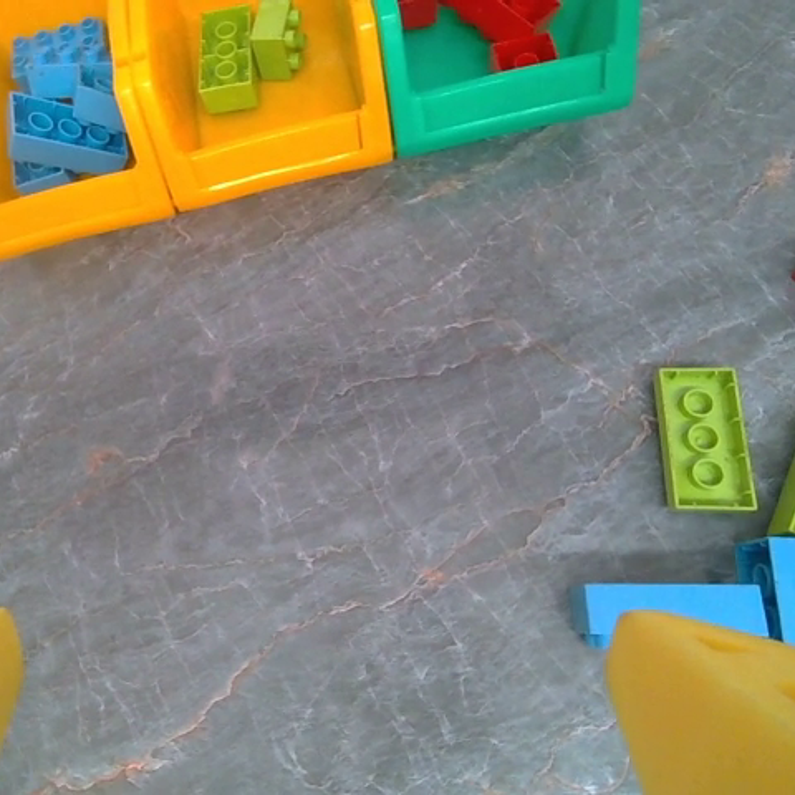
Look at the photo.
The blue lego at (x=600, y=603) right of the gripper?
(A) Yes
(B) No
(A)
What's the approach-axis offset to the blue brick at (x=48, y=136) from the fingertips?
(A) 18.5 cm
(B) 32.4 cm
(B)
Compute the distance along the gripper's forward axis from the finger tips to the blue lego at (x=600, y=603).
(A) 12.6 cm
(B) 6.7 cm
(A)
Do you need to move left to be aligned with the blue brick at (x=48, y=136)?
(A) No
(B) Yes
(B)
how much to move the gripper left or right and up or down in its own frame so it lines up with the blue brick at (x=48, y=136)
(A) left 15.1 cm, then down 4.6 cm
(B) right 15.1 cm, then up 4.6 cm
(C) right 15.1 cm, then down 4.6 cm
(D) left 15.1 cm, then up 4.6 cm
(D)
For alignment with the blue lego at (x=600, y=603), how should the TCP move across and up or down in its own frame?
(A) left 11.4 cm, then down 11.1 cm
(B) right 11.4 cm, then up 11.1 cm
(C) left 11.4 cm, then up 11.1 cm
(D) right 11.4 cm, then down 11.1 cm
(D)
